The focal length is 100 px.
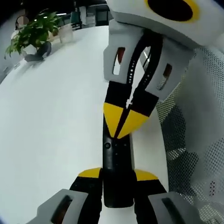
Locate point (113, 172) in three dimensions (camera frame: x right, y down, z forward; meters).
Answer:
(0.000, 0.073, 0.103)

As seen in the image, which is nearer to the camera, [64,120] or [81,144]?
[81,144]

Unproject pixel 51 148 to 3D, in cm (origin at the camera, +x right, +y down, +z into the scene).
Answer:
(-11.3, 6.4, 14.8)

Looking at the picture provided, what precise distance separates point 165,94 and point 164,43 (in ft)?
0.17

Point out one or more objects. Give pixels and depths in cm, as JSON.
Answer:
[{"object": "white table", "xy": [48, 139], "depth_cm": 15.7}, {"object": "black remote", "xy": [117, 163], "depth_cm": 10.9}]

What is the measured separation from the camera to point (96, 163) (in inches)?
5.31

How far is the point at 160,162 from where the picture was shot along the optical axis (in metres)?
0.13

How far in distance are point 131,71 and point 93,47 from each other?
39.4 centimetres

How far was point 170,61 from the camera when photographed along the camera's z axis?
6.9cm

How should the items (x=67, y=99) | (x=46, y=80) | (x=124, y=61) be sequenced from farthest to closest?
(x=46, y=80) > (x=67, y=99) > (x=124, y=61)

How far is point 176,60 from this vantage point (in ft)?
0.22

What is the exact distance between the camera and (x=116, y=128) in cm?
12.3

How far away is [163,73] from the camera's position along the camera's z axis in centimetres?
8.2

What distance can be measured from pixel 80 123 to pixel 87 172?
99 mm

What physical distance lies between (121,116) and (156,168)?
0.329 ft

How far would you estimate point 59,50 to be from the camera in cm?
41.5

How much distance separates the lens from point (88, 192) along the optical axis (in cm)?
5.7

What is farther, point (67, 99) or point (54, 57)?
point (54, 57)
